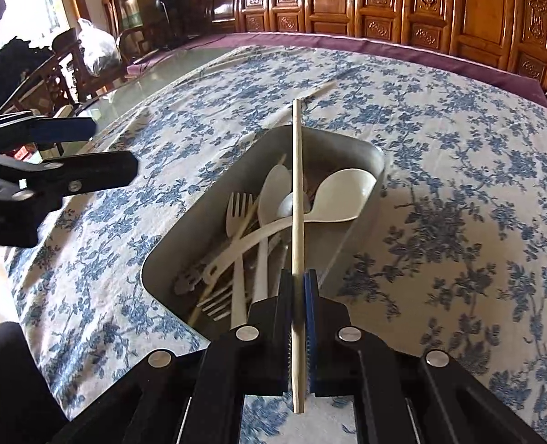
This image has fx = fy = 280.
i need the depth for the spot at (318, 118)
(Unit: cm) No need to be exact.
Approximately 37 centimeters.
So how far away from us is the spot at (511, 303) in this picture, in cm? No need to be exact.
Approximately 17 centimeters.
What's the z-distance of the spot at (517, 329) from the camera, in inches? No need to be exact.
Approximately 6 inches.
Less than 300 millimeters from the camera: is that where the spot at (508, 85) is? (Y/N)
N.
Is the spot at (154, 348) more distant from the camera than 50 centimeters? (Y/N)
N.
